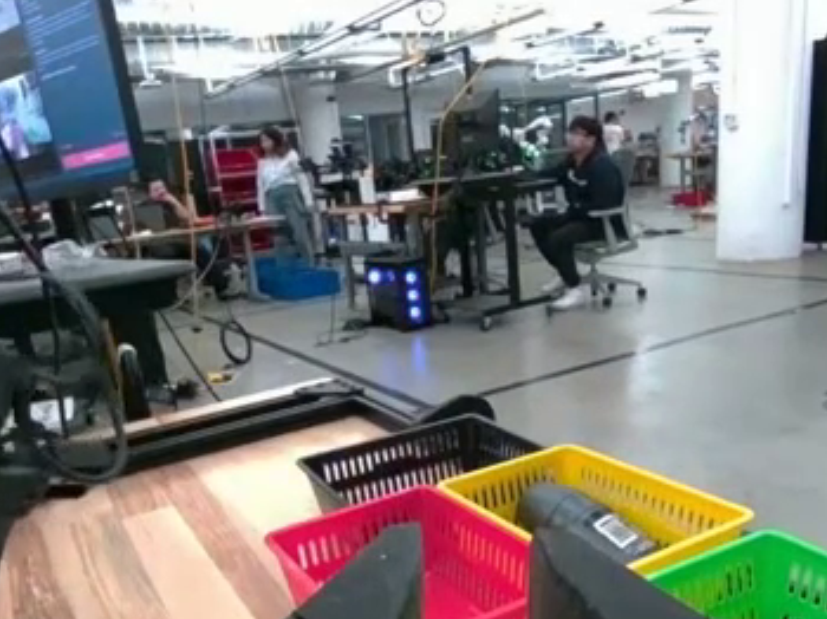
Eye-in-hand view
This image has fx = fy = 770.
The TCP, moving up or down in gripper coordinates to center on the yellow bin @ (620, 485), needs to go 15.7cm down.
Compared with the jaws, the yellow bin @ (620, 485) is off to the right.
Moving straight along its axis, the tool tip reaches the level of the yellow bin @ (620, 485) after 35.1cm.
